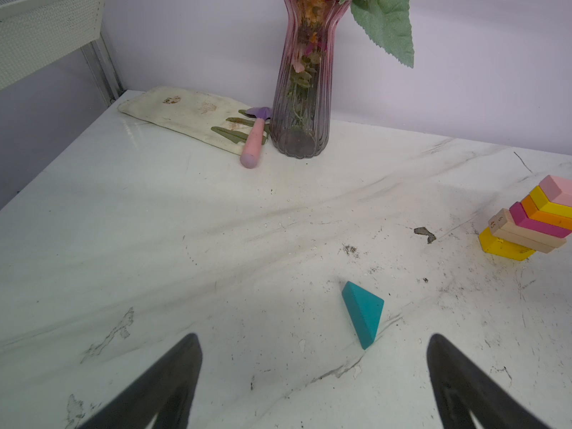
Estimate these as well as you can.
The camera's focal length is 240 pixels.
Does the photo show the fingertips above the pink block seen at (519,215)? no
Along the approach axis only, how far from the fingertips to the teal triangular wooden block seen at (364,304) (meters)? about 0.112 meters
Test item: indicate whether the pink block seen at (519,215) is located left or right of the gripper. right
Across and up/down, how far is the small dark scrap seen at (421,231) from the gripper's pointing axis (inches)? 6.2 inches right / 3.8 inches down
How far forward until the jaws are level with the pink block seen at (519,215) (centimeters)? about 20.5 centimeters
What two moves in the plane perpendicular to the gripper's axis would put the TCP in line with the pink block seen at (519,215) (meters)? 0.259 meters right / 0.053 meters down
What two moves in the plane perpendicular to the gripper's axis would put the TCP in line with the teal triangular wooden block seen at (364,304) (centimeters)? 4.9 centimeters right / 9.6 centimeters down
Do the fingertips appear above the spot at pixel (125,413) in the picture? yes
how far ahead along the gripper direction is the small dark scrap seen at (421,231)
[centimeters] about 24.0 centimeters
